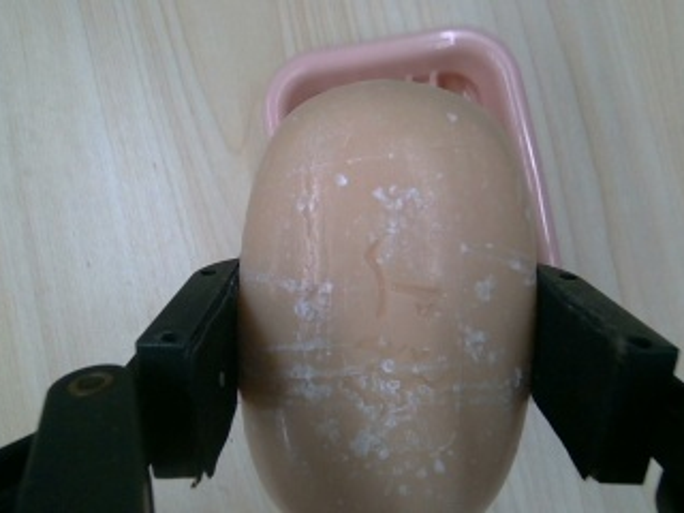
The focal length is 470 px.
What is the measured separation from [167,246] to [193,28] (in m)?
0.09

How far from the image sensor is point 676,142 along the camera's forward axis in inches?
7.21

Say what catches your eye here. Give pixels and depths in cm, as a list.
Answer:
- pink dish (507,73): 15.0 cm

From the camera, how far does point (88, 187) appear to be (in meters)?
0.18

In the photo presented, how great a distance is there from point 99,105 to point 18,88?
0.03m

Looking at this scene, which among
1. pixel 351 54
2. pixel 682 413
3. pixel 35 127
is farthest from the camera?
pixel 35 127

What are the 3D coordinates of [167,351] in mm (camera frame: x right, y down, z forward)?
(-24, 13, 63)

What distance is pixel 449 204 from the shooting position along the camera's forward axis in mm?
69

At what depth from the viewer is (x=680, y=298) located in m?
0.18

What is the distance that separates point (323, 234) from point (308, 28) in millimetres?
142

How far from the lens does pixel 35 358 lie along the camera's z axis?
0.17m

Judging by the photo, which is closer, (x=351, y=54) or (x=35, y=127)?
(x=351, y=54)

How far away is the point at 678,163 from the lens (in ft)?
0.60

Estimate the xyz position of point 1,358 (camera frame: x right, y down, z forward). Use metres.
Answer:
(-0.130, 0.039, 0.174)

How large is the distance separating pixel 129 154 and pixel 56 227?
0.130 feet

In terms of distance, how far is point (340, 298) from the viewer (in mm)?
69

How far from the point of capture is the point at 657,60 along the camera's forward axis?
0.18 meters

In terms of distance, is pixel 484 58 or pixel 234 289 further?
pixel 484 58
